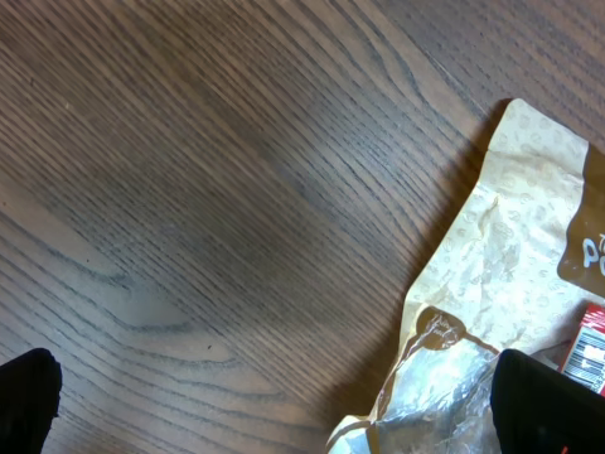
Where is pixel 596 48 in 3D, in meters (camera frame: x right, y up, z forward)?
(0.126, 0.077, 0.186)

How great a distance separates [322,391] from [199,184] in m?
0.122

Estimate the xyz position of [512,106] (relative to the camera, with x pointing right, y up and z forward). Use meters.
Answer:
(0.090, 0.052, 0.183)

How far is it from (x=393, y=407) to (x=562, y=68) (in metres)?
0.173

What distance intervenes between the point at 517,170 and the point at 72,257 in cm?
20.2

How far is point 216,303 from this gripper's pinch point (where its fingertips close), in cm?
10.6

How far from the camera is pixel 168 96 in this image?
172 millimetres

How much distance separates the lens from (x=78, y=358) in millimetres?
195

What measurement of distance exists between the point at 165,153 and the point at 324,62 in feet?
0.260

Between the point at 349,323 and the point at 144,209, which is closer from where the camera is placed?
the point at 144,209

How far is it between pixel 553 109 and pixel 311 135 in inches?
4.27

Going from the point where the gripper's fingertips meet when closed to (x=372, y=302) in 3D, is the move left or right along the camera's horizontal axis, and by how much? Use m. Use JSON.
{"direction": "right", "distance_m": 0.043}

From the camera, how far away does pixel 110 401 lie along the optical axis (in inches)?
7.96

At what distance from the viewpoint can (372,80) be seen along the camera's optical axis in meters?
0.179

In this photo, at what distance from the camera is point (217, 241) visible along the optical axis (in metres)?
0.188

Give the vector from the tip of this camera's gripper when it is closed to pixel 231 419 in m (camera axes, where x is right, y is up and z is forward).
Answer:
(-0.029, -0.067, 0.117)

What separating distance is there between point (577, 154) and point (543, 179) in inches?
0.94

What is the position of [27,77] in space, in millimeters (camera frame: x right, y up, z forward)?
(-117, 63, 163)

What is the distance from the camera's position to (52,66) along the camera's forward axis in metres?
0.164

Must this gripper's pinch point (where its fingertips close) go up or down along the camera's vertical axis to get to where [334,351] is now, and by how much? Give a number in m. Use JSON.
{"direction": "down", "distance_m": 0.028}

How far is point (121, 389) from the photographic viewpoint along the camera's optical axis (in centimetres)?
20.1

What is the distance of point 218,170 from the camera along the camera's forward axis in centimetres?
18.1

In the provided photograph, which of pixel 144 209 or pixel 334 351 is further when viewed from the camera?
pixel 334 351

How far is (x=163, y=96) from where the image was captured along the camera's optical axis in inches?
6.75
